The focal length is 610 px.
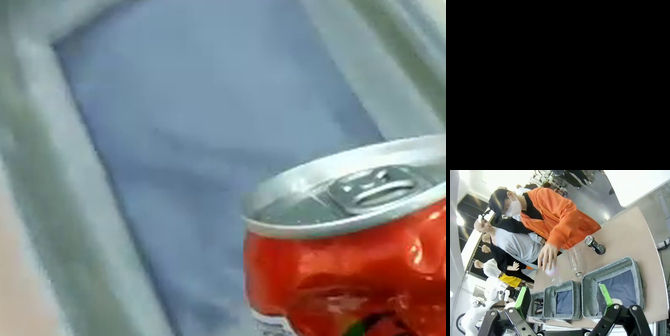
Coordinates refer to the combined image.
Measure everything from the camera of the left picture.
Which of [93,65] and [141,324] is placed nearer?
[141,324]

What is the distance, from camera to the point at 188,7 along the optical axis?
40.8 cm

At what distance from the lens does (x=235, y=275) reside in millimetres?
350

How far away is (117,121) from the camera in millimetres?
397

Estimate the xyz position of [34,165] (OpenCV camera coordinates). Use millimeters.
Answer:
(-115, -4, 364)

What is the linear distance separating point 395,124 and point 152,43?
0.559 feet

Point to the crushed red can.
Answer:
(404, 332)

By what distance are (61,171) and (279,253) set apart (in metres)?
0.301

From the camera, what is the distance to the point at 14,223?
298 millimetres

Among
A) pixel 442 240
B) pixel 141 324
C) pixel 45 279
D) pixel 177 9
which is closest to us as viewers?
pixel 442 240

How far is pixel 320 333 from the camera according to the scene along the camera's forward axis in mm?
106

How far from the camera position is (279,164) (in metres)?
0.364

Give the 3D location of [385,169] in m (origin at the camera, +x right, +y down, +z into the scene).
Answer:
(0.030, 0.000, 0.109)

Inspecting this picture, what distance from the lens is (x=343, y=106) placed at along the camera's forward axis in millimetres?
365

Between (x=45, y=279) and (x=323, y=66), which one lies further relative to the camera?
(x=323, y=66)

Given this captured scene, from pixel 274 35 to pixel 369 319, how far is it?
306mm

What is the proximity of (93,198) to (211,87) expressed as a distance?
0.101 m

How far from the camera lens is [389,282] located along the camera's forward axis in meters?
0.099
